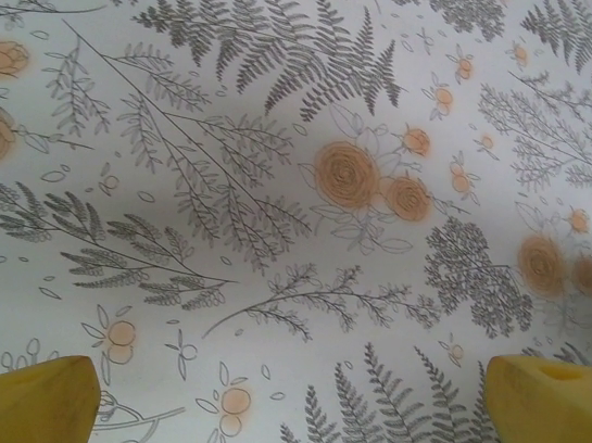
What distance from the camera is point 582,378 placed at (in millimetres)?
77

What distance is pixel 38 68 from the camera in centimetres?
19.4

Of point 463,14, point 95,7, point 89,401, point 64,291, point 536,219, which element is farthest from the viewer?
point 463,14

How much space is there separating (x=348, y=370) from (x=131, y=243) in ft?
0.395

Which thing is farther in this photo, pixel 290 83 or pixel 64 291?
pixel 290 83

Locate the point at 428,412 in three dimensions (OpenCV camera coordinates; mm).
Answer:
(69, 100, 220)

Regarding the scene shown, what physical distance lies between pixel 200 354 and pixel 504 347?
176 millimetres

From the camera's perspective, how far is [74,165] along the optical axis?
18.9 cm

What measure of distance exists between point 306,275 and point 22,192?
0.437 ft

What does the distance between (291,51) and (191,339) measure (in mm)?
168

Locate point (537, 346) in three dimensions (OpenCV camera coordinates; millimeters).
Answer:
(147, 77, 256)

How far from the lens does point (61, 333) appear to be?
172 millimetres

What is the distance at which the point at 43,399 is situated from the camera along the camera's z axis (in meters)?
0.070

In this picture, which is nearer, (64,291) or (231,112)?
(64,291)

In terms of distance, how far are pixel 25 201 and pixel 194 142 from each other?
7.9 centimetres

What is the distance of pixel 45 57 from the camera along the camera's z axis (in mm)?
196

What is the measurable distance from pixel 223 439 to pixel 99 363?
0.203 feet

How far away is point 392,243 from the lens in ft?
0.779

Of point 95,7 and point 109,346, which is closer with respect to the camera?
point 109,346

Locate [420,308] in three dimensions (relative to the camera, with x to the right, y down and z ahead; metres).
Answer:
(0.069, 0.048, 0.234)

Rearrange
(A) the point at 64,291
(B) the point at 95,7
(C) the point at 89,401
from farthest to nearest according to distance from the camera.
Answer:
1. (B) the point at 95,7
2. (A) the point at 64,291
3. (C) the point at 89,401

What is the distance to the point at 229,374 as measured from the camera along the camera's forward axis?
191 millimetres

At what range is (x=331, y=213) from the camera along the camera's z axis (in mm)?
229
